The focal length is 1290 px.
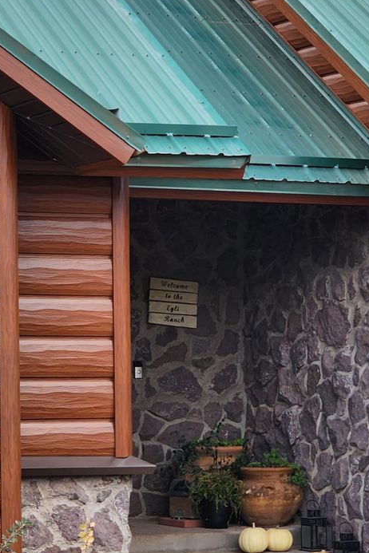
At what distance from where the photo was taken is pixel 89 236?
8.73 m

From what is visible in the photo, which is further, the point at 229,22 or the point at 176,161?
the point at 229,22

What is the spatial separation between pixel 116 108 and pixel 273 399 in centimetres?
463

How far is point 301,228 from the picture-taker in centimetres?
1135

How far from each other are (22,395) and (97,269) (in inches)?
38.9

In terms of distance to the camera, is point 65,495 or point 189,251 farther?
point 189,251

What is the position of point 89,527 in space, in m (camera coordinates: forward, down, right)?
(7.73, 1.50, -0.57)

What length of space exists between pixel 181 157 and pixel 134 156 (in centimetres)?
58

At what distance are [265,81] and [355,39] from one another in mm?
899

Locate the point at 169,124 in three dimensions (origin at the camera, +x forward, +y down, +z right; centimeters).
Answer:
(826, -98, -9)

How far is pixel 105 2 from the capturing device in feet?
30.0

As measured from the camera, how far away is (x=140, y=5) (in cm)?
1127

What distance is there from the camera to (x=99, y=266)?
874cm

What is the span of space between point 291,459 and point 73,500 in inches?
136

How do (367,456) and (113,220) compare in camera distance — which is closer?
(113,220)

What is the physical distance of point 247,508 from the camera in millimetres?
11147

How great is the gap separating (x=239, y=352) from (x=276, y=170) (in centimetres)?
295

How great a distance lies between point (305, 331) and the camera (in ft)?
37.0

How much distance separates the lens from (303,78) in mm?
11073

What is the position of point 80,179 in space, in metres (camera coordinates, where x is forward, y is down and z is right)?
(8.74, -0.66, -0.71)

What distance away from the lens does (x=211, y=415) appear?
12157mm
